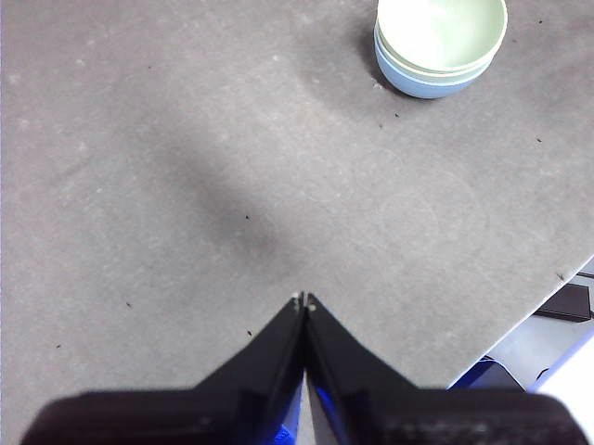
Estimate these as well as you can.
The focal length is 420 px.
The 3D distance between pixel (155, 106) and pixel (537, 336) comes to one hundred twenty centimetres.
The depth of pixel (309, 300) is thirteen centimetres.
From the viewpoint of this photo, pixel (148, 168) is forty-eight centimetres away.
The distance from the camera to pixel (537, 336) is one hundred twenty-one centimetres.
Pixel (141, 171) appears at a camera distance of forty-eight centimetres.
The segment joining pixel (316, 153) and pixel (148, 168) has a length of nineteen centimetres.
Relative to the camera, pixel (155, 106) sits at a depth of fifty-one centimetres.
